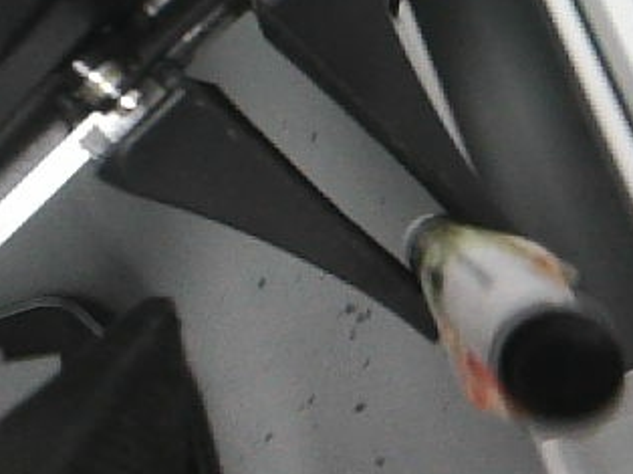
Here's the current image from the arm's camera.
(1) Find the distance between the black cap at (559, 362) and the camera. No need to be exact.
Solution: 129 mm
(2) How wide is the black cap at (559, 362) where the fingers would close on it? No need to be exact.
Solution: 16 mm
